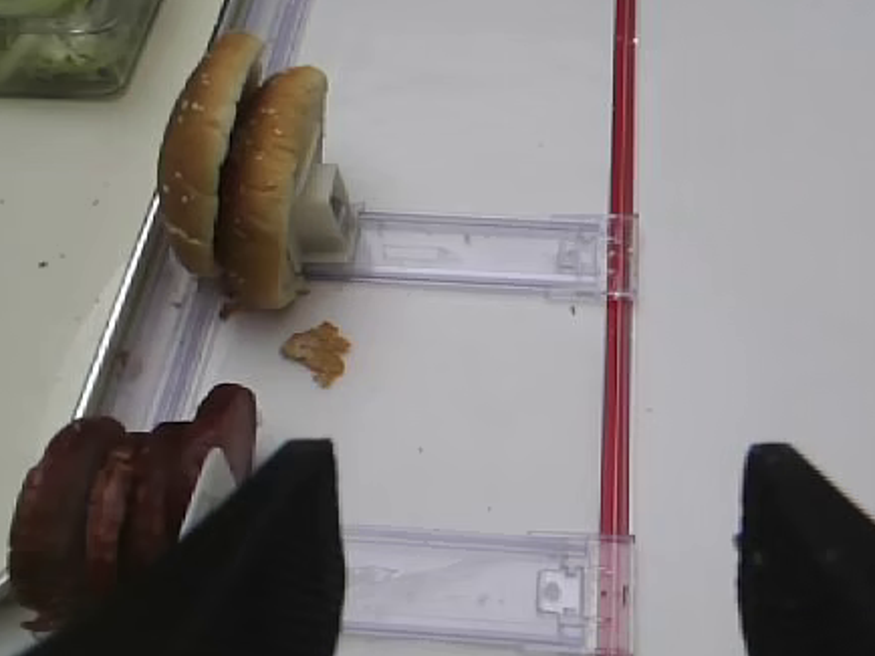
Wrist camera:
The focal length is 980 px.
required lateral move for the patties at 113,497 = left
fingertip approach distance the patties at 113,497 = 11.8 cm
